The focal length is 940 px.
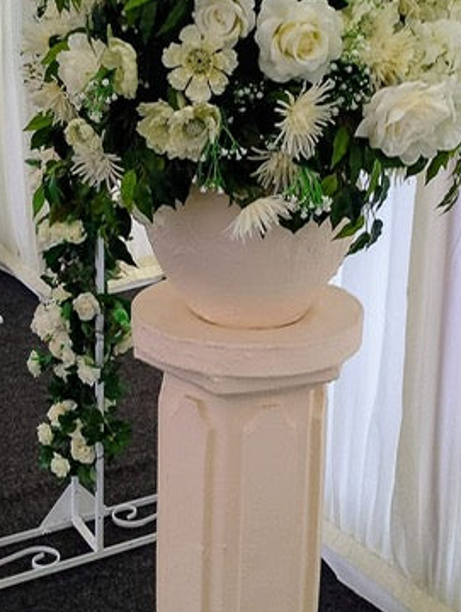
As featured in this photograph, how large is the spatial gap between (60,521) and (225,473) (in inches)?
53.7

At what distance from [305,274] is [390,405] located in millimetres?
984

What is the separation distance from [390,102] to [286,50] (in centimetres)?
14

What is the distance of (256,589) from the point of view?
5.01 feet

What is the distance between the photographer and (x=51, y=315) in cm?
243

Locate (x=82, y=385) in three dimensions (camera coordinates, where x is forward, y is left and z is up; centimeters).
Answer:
(247, 39, -21)

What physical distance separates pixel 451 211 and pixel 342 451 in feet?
2.48

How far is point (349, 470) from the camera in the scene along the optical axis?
2.44m

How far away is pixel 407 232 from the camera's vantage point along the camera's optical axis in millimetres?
2142

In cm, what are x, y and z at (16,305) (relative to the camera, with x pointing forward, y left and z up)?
(462, 107, 0)

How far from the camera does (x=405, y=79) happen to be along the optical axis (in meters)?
1.17

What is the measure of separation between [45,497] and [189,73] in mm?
2024

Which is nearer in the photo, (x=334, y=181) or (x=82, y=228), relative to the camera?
(x=334, y=181)

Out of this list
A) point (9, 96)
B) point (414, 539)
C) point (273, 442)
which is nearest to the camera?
point (273, 442)

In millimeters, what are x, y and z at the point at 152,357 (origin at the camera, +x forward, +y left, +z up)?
(1427, 119, -79)

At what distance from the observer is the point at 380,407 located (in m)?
2.28

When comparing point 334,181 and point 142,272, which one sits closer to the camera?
point 334,181

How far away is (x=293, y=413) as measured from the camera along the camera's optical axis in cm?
147

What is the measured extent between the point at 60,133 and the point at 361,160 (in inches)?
18.4

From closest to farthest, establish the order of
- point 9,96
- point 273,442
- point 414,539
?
point 273,442, point 414,539, point 9,96

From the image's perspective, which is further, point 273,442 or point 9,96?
point 9,96

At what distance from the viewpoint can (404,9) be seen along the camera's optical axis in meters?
1.20

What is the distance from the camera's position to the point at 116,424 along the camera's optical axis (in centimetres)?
249
